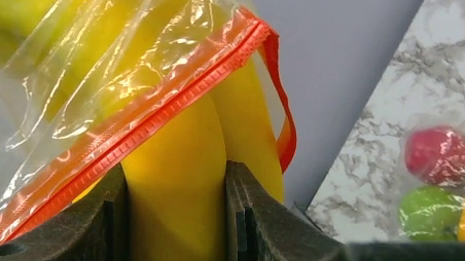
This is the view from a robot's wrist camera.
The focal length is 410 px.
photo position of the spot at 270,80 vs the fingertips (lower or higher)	higher
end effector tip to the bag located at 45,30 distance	67 millimetres
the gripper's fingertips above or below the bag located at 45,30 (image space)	below
